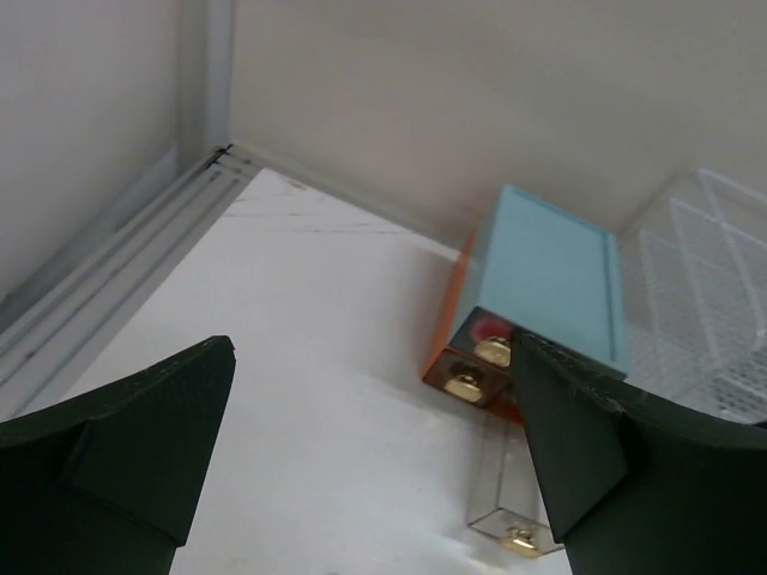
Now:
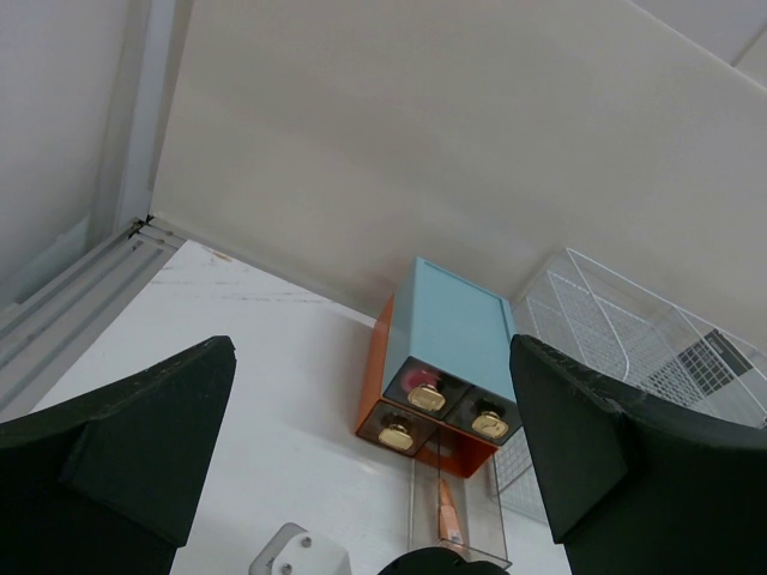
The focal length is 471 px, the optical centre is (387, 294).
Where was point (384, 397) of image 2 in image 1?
[450, 346]
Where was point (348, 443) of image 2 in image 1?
[414, 390]
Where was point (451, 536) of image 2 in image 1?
[516, 498]
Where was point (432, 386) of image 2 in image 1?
[502, 339]
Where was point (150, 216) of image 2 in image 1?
[230, 143]
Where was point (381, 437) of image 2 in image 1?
[448, 388]
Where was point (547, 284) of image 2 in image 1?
[669, 215]
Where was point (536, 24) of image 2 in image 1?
out of view
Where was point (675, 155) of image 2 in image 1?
out of view
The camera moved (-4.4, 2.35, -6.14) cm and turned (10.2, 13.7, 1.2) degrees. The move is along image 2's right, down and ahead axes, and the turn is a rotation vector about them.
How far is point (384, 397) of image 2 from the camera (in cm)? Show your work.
Match in image 1: (450, 346)
Lens distortion: small
With the camera's turn undone = (450, 346) rotated by (-10.2, -13.7, -1.2) degrees = (339, 433)
Parallax in x = 339 − 384 = -45 px
Pixels from centre = 339 − 387 = -48 px
Depth = (focal length × move right − pixels from centre × move ahead) / parallax = (471 × (-4.4) − (-48) × (-6.14)) / (-45) = (-2072.4 − 294.72) / (-45) = -2367.12 / (-45) = 52.6 cm
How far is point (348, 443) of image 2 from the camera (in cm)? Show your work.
Match in image 1: (414, 390)
Lens distortion: small
With the camera's turn undone = (414, 390) rotated by (-10.2, -13.7, -1.2) degrees = (302, 485)
Parallax in x = 302 − 348 = -46 px
Pixels from centre = 302 − 387 = -85 px
Depth = (focal length × move right − pixels from centre × move ahead) / parallax = (471 × (-4.4) − (-85) × (-6.14)) / (-46) = (-2072.4 − 521.9) / (-46) = -2594.3 / (-46) = 56.4 cm
